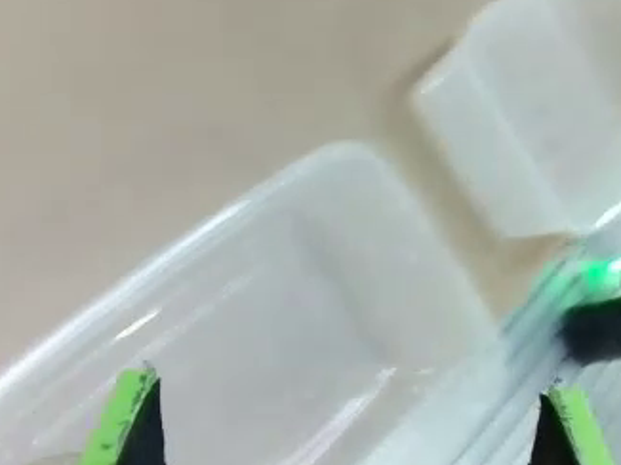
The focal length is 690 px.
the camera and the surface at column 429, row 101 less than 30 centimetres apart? no
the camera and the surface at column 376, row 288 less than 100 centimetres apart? yes
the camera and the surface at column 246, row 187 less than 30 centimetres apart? no
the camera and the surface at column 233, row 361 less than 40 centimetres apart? no
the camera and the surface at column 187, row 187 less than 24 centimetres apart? no
